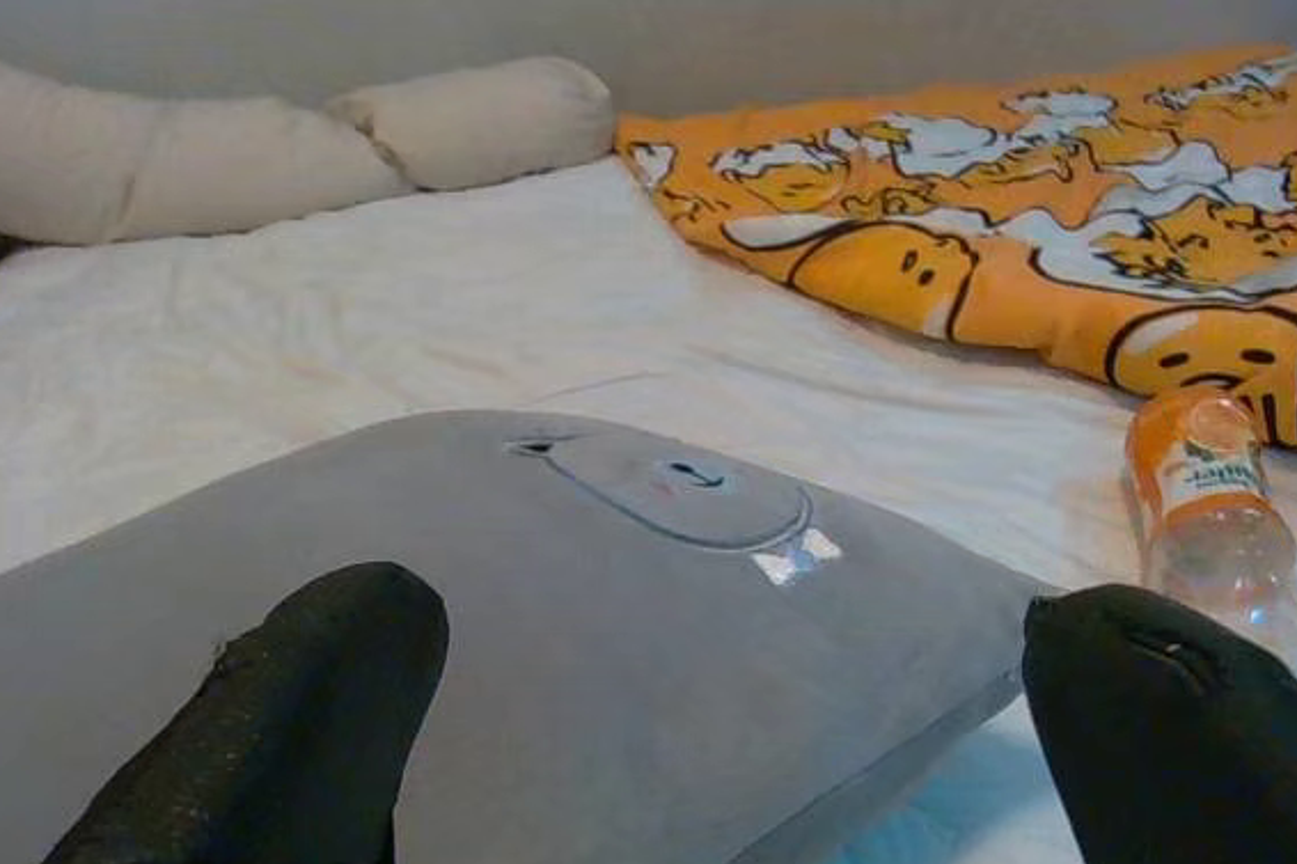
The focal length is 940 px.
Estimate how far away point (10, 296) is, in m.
0.852
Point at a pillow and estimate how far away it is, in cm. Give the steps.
Position in the image: (473, 127)
Edges: (379, 145), (609, 102)
Apparent span = sqrt((609 - 379)**2 + (145 - 102)**2) = 234 px
True span ~ 25.6 cm
Distance from the camera = focal length * true span / apparent span = 940 * 25.6 / 234 = 102.8 cm
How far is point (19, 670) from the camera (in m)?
0.201
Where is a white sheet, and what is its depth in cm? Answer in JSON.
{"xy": [95, 383], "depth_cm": 67.8}
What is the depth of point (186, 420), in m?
0.619
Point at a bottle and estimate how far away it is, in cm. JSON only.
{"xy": [1215, 539], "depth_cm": 38.0}
